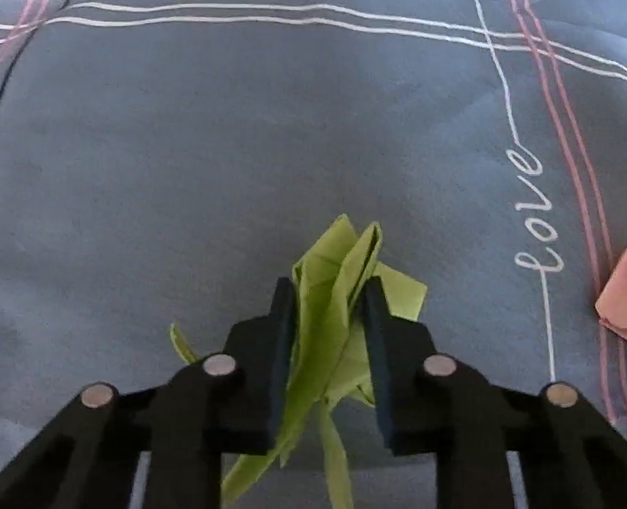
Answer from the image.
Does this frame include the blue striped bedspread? yep
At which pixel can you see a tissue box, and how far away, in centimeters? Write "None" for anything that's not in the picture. None
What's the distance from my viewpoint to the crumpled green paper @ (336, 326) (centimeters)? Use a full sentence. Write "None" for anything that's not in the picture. The depth of the crumpled green paper @ (336, 326) is 11.7 centimeters.
